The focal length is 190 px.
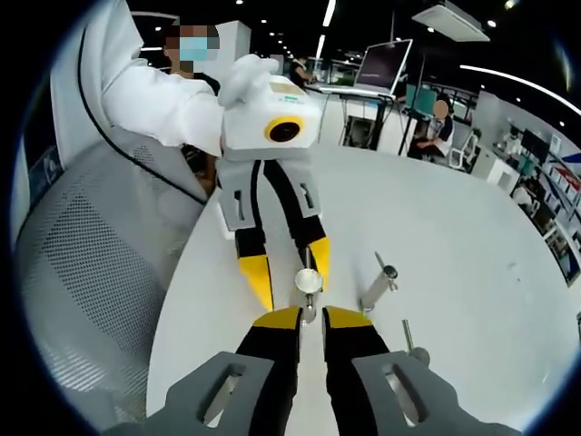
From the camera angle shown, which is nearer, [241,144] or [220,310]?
[241,144]

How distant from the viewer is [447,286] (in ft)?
0.627

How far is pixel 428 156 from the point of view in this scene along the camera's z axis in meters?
1.850

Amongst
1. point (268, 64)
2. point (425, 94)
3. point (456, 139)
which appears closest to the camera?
point (268, 64)

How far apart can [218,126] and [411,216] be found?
0.315m

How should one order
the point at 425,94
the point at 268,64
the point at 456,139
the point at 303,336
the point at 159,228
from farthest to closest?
the point at 456,139 > the point at 425,94 > the point at 159,228 > the point at 303,336 > the point at 268,64

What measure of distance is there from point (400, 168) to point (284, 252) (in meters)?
0.399

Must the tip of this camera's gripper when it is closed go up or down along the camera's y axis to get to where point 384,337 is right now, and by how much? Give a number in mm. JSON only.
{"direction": "down", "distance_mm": 48}

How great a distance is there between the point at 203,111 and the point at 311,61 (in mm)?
4792

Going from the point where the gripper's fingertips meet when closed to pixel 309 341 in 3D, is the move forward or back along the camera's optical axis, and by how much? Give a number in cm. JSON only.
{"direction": "forward", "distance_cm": 2.2}

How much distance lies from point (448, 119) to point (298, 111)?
246.0cm

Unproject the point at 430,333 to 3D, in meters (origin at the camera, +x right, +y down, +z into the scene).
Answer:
(0.138, 0.119, 0.147)

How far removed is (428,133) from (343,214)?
2275mm

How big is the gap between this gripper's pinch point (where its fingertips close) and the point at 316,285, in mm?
22

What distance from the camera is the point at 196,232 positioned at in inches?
9.24

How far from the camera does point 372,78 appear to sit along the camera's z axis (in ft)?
1.852

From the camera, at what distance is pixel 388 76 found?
467mm

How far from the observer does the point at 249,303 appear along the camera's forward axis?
0.562 feet

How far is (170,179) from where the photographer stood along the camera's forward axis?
0.235 metres

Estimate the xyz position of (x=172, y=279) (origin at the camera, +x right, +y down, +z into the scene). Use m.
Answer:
(-0.146, 0.064, 0.177)

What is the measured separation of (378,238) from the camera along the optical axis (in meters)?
0.251

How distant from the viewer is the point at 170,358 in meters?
0.113

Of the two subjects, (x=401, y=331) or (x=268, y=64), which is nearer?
(x=268, y=64)

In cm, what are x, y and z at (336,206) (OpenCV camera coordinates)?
(5.3, -2.5, 29.7)

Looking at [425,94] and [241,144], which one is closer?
[241,144]

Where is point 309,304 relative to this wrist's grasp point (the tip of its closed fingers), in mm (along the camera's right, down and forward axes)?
(1, -6, -3)

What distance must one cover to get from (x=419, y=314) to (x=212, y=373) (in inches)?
8.14
